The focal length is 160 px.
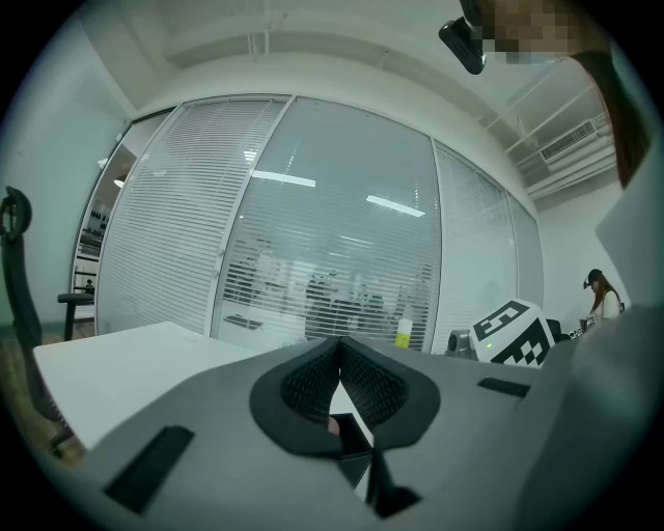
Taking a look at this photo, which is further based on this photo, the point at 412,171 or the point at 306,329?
the point at 412,171

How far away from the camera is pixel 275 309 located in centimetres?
61.8

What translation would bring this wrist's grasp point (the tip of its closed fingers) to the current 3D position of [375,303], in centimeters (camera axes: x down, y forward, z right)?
(13.0, 57.6, 17.8)

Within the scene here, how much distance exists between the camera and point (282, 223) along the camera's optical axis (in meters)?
0.669

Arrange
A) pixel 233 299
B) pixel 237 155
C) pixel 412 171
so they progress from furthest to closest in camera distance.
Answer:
pixel 412 171
pixel 237 155
pixel 233 299

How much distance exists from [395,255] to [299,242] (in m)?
0.460

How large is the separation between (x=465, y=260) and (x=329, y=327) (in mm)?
903

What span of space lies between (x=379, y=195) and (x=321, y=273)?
1.653 ft

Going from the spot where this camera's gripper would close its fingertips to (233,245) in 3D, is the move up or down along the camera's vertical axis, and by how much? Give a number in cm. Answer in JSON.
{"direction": "up", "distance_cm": 13.2}

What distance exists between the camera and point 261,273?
62.8 centimetres

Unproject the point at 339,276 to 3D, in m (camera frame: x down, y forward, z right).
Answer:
(0.058, 0.678, 0.025)

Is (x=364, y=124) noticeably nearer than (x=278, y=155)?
No

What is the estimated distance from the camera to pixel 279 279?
0.638 m

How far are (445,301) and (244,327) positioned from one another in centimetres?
100.9

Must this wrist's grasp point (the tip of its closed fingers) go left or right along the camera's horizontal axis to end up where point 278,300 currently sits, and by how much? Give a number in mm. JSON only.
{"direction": "left", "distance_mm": 240}

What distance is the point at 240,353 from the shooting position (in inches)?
19.89

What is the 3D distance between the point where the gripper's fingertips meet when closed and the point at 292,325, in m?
0.582

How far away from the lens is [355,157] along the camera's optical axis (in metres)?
0.780

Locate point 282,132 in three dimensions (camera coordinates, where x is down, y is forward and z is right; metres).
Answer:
(-0.768, 0.733, -0.300)

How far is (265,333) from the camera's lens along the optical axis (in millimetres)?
598

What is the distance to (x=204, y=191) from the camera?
622 millimetres

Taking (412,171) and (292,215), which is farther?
(412,171)

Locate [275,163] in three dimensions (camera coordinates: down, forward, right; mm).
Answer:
(-517, 700, -302)

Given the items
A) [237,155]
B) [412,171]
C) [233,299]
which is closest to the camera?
[233,299]

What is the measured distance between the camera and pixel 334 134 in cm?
78.3

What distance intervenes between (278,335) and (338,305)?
28.8 centimetres

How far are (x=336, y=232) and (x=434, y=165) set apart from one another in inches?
35.27
